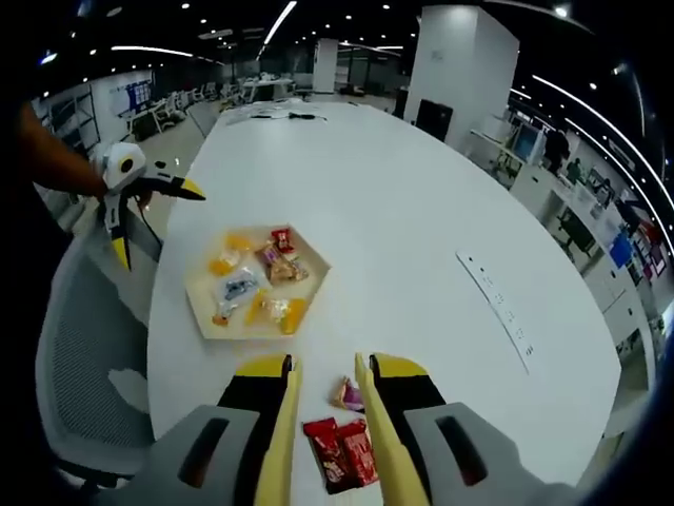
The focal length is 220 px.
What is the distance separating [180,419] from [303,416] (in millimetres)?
163

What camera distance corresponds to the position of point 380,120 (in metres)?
1.15

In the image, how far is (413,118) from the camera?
2.58m

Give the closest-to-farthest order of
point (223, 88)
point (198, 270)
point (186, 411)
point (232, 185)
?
point (186, 411)
point (198, 270)
point (232, 185)
point (223, 88)

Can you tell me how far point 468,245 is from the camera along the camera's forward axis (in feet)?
1.43

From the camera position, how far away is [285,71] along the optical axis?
4228 mm

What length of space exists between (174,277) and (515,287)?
2.216 ft

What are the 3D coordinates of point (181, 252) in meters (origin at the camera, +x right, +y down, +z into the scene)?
(-0.285, -0.010, 0.350)

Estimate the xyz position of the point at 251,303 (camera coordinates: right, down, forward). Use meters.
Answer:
(-0.111, 0.062, 0.284)

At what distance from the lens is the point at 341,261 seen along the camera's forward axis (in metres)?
0.37

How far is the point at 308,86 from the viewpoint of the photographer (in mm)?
4668

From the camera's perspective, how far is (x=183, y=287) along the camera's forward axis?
30.3 centimetres

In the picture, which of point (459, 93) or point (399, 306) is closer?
point (399, 306)

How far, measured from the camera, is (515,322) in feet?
1.00

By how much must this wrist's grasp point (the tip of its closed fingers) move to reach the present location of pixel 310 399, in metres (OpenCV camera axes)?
(-0.038, 0.111, 0.096)

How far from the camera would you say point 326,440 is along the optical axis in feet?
0.59

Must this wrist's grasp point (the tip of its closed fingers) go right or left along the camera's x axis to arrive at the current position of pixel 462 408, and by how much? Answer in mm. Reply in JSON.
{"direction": "right", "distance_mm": 33}

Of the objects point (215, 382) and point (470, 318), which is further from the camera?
point (470, 318)

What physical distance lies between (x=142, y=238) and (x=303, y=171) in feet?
1.44

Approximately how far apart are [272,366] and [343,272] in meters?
0.27

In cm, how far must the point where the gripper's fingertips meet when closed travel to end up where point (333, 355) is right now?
15.3

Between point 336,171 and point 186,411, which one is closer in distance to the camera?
point 186,411

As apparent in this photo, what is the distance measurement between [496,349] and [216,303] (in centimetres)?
44.5

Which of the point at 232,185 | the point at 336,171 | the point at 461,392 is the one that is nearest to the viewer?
the point at 461,392

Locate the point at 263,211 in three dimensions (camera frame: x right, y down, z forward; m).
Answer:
(-0.145, -0.097, 0.444)

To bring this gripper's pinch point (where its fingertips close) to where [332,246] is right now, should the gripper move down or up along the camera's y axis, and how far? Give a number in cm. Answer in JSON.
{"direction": "up", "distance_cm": 7.6}

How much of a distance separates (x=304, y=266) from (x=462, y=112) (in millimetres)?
2842
